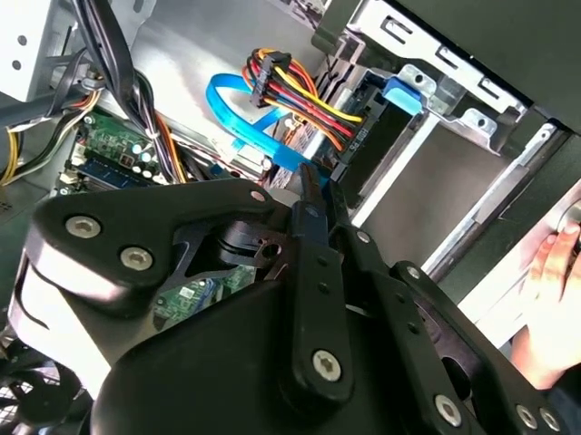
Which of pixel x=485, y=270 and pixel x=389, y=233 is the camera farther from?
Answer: pixel x=389, y=233
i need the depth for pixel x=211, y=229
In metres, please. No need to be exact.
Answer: 0.11m
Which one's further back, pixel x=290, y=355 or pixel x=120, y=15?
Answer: pixel x=120, y=15
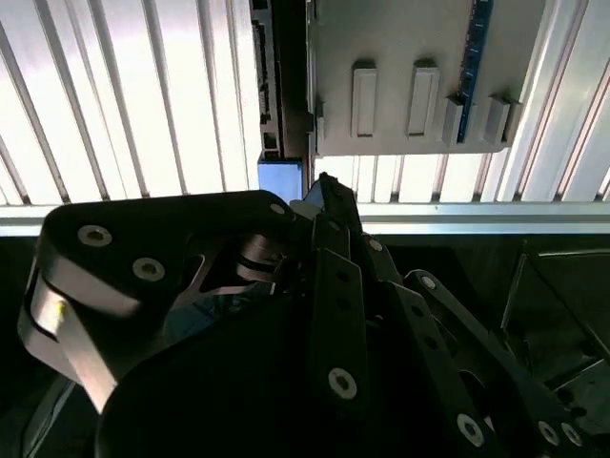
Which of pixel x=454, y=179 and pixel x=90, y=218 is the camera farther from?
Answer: pixel x=454, y=179
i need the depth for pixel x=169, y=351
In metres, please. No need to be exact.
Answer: 0.07m
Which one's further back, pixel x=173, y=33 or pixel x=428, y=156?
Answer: pixel x=428, y=156
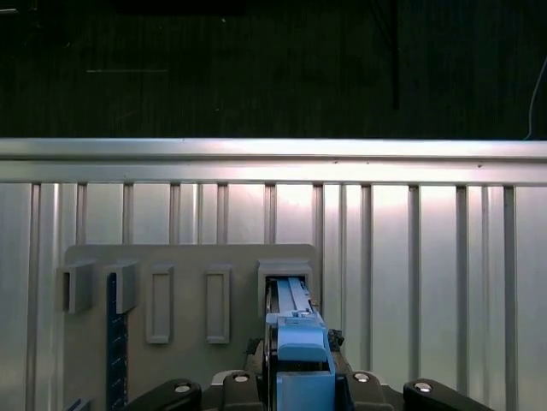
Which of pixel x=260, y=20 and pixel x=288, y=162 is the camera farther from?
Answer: pixel x=260, y=20
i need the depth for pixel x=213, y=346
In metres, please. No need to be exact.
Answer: 0.27m
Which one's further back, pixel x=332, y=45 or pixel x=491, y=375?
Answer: pixel x=332, y=45
